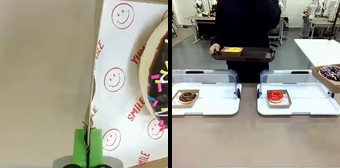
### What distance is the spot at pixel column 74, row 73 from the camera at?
It's 46.1 centimetres away.

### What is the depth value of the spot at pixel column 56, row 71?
About 44.6 centimetres.

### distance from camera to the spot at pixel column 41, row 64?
It's about 43.2 centimetres away.

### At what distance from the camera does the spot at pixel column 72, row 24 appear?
Its depth is about 43.3 centimetres.

